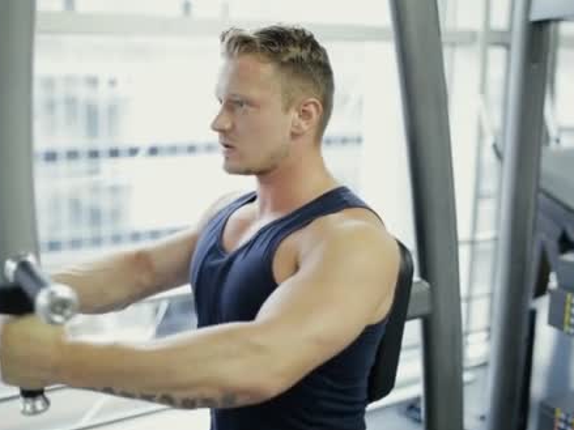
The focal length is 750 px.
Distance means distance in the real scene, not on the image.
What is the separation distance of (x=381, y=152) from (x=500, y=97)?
58 centimetres

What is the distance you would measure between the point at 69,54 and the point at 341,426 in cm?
151

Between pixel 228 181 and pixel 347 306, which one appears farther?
pixel 228 181

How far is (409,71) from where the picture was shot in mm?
1443

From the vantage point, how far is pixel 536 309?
242cm

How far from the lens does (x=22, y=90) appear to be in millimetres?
846

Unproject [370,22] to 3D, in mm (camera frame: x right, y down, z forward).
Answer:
(296, -681, 2665)

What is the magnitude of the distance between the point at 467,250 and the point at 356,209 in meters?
1.97

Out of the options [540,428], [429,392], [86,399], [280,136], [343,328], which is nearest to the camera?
[343,328]

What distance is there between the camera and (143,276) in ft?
5.05

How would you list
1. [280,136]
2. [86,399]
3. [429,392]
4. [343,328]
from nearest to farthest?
[343,328] < [280,136] < [429,392] < [86,399]

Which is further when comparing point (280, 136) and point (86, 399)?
point (86, 399)

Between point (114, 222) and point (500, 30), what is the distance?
163 cm

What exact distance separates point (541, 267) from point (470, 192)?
0.63 metres

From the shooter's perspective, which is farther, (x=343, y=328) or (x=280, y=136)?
(x=280, y=136)

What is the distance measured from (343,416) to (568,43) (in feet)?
8.21

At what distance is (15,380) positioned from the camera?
2.89 ft

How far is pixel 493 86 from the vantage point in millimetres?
3095

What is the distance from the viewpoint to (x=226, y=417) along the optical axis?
1.36 metres

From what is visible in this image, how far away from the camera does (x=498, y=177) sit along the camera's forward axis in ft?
9.98

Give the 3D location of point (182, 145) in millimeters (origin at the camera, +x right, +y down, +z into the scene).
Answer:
(-357, -237, 2587)

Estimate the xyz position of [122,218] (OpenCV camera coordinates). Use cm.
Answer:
(-55, 1, 253)

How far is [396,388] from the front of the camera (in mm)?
3031
